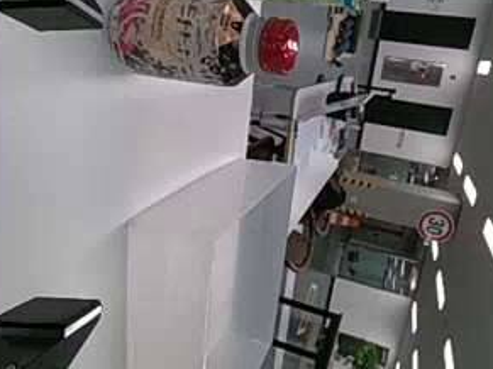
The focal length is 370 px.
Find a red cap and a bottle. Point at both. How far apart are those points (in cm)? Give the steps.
Red cap: at (280, 33), depth ≈ 23.8 cm
Bottle: at (193, 36), depth ≈ 23.5 cm
Difference in the image plane ≈ 5.6 cm
Depth difference = 23.8 - 23.5 = 0.3 cm
Straight-line distance = sqrt(difference in the image plane^2 + depth difference^2) = sqrt(5.6^2 + 0.3^2) = 5.6 cm
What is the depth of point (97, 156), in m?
0.280
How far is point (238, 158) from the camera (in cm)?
54.4
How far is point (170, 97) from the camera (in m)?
0.354
